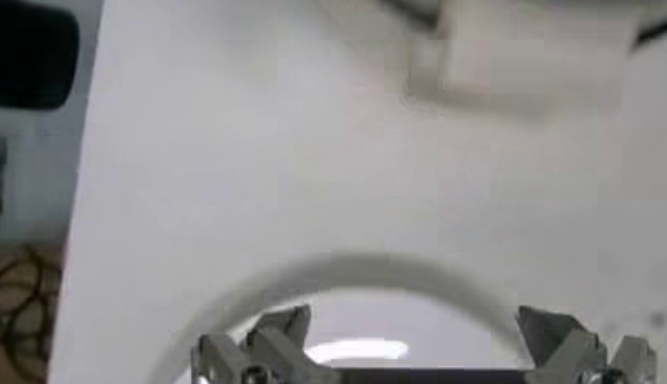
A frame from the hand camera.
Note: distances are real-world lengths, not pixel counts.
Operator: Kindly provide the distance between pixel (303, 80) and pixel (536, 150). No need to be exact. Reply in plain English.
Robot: Around 17cm, point to point.
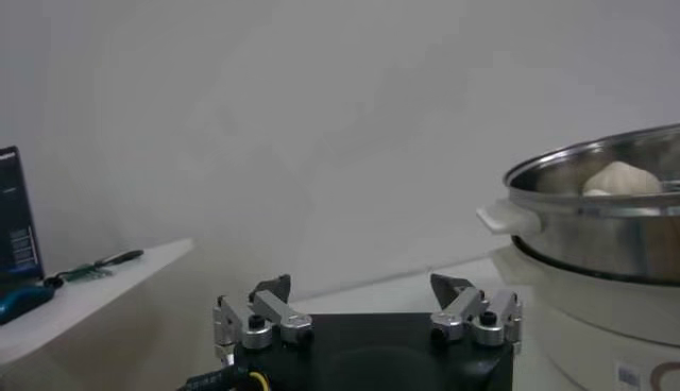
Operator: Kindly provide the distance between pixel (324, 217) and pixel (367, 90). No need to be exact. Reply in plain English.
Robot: Around 27cm, point to point.
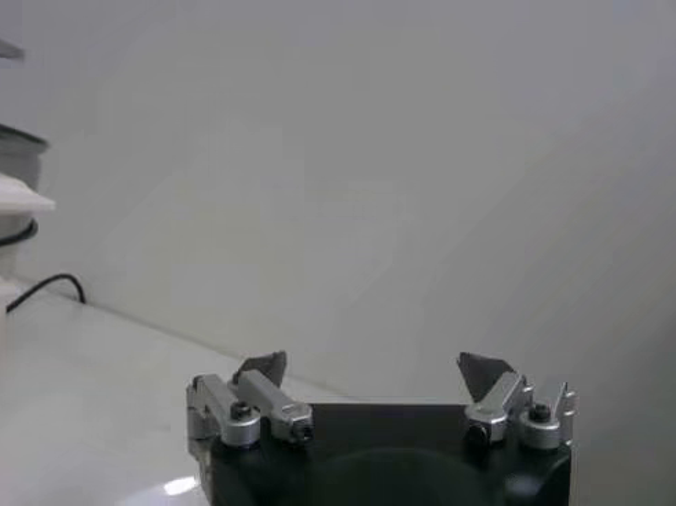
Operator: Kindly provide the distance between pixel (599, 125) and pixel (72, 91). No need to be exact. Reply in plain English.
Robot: Around 68cm, point to point.
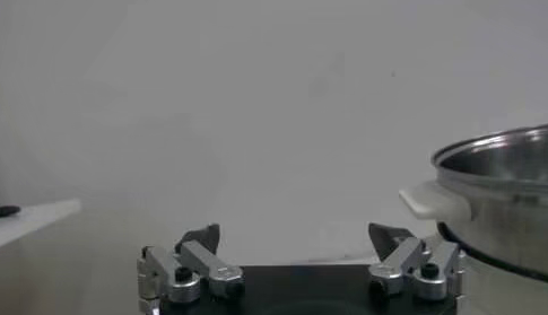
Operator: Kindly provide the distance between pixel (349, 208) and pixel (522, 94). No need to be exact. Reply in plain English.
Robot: Around 37cm, point to point.
